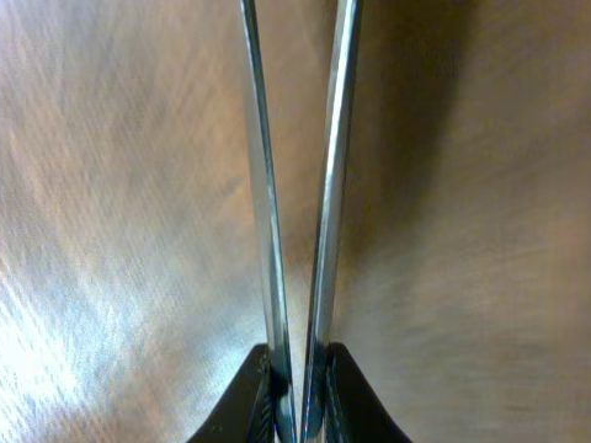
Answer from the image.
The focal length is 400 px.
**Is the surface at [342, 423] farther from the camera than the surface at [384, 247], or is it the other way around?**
The more distant is the surface at [384, 247].

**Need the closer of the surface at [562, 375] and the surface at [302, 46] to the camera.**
Closer: the surface at [302, 46]

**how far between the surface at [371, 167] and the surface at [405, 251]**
approx 2.5 cm

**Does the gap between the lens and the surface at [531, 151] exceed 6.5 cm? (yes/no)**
yes

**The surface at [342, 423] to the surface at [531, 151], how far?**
They're about 7.3 cm apart.

